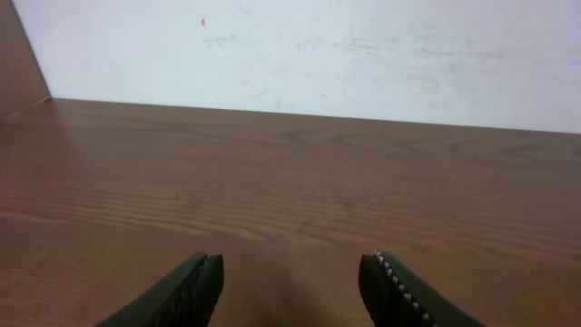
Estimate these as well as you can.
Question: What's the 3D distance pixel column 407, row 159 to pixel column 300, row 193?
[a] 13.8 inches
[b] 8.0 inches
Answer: b

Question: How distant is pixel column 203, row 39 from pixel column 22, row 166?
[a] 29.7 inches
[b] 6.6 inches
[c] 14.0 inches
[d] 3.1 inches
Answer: c

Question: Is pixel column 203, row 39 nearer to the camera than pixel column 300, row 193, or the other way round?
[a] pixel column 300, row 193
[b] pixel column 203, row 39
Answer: a

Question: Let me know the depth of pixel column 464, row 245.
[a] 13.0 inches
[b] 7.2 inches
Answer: a

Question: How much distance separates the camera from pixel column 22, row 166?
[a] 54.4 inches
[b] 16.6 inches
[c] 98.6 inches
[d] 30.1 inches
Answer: b

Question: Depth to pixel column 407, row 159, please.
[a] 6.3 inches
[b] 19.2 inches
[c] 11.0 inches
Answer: b

